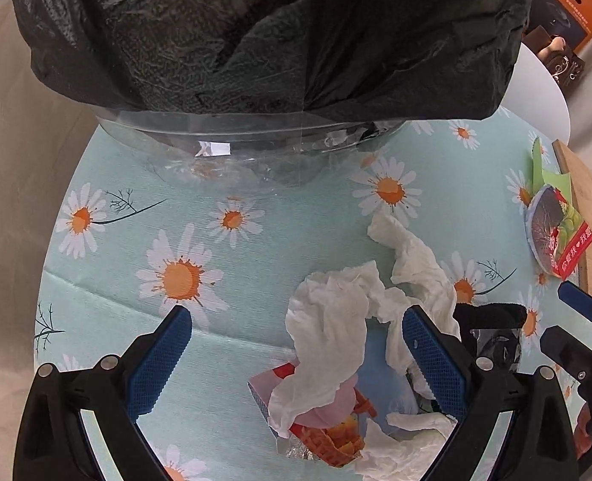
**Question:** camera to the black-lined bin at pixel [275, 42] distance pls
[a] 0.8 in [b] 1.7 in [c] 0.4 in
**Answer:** b

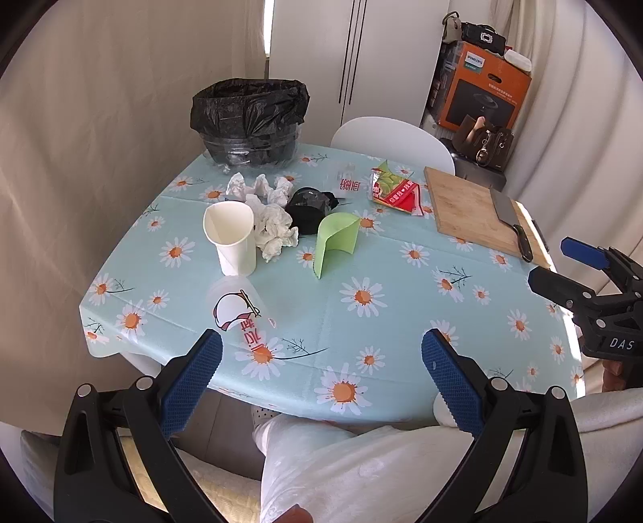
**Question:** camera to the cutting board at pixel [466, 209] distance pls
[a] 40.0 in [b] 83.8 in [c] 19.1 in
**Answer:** c

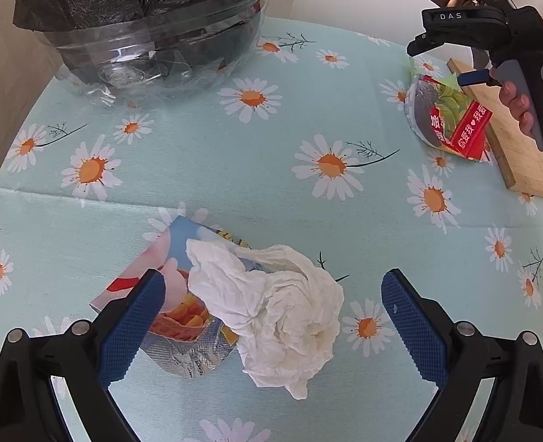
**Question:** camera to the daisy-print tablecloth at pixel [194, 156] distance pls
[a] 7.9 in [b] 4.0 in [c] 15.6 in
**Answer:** a

